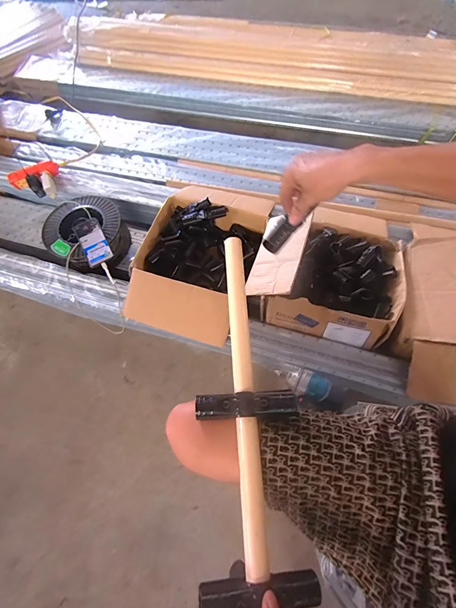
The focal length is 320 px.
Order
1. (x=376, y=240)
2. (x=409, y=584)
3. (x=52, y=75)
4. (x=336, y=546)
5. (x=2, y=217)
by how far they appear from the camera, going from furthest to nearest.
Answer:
(x=52, y=75) > (x=2, y=217) > (x=376, y=240) > (x=336, y=546) > (x=409, y=584)

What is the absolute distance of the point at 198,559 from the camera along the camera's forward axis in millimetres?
755

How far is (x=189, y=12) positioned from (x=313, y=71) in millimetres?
1031

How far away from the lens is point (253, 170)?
3.869 feet

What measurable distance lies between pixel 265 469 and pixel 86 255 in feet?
2.537

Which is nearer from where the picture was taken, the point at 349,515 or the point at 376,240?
the point at 349,515

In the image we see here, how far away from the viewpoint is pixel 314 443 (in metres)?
0.407

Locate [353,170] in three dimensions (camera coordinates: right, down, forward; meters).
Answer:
(0.155, -0.164, 0.394)

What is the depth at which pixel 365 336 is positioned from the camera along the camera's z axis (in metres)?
0.782

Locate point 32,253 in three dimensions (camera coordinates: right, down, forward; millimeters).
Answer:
(-659, -171, 1078)

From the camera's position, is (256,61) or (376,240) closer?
(376,240)

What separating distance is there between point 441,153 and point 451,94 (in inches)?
49.22

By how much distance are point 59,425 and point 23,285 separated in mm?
419

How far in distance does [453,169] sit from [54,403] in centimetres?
99.6

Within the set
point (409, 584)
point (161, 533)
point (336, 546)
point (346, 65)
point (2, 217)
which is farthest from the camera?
point (346, 65)

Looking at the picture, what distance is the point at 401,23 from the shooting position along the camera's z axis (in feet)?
5.326

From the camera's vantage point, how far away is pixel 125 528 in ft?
2.523

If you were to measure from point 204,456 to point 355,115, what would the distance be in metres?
1.371

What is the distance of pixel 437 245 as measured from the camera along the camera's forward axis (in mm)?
824

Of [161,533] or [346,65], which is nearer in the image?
[161,533]

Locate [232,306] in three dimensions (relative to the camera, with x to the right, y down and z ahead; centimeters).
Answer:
(0.7, 0.3, 48.4)

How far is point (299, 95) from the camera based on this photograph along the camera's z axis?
1304mm

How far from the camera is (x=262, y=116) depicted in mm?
1353
